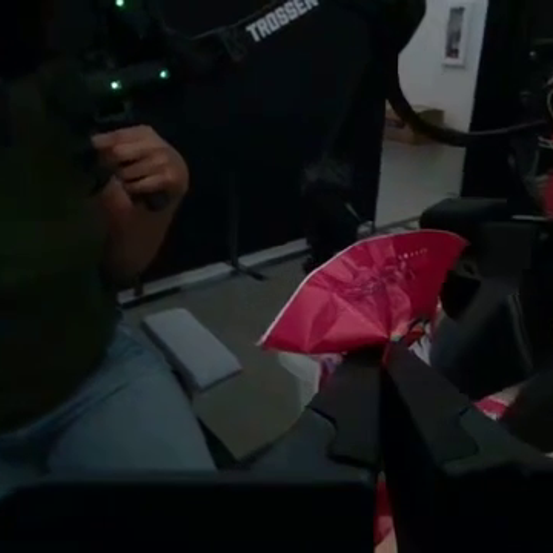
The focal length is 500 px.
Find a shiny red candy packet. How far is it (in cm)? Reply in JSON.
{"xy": [361, 298], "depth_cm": 10.8}
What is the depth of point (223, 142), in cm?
251.3
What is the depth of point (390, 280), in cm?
11.1
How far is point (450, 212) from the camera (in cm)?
22.8
